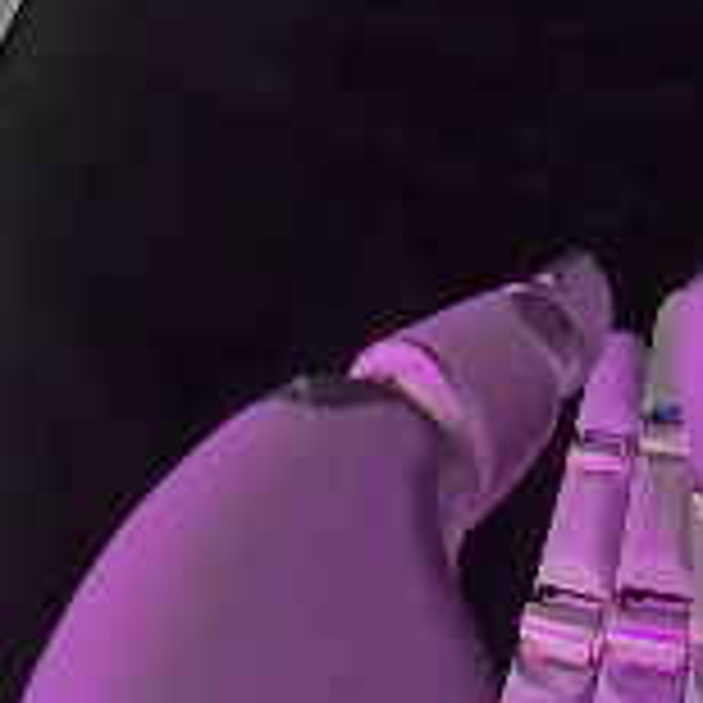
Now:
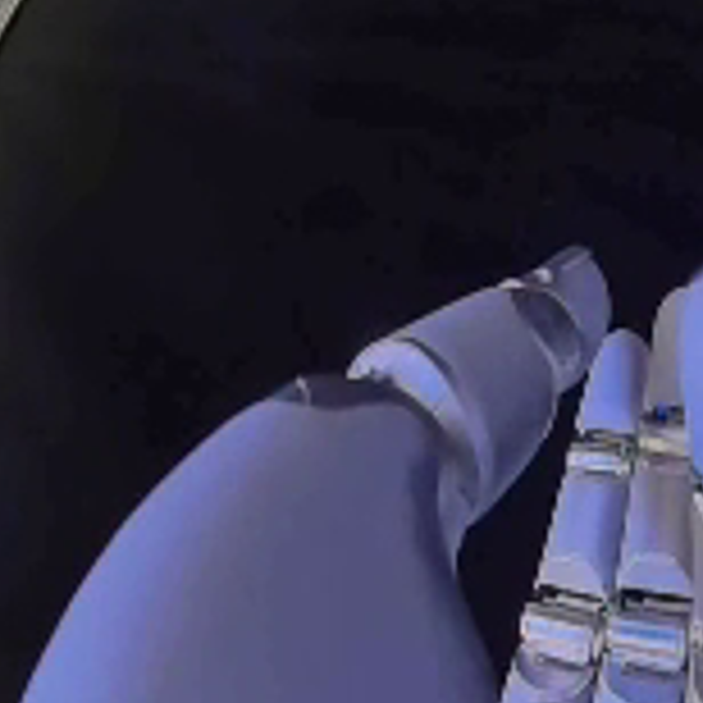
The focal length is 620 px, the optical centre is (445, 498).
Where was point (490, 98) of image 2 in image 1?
[507, 59]
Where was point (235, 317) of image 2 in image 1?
[255, 292]
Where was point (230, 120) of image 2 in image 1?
[244, 96]
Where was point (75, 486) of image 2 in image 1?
[100, 470]
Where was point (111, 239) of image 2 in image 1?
[128, 222]
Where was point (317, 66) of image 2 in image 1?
[329, 36]
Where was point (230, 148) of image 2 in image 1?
[245, 123]
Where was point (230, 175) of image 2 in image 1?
[246, 150]
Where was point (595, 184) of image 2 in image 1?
[617, 142]
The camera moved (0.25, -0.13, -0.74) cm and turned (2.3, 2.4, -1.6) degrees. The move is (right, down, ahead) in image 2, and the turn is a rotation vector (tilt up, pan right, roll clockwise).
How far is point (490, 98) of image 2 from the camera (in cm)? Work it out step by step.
Same point in image 1: (507, 59)
Lens distortion: too large to triangulate
Depth ≈ 69.9 cm
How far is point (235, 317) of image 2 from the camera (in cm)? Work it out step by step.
Same point in image 1: (255, 292)
Lens distortion: too large to triangulate
Depth ≈ 74.8 cm
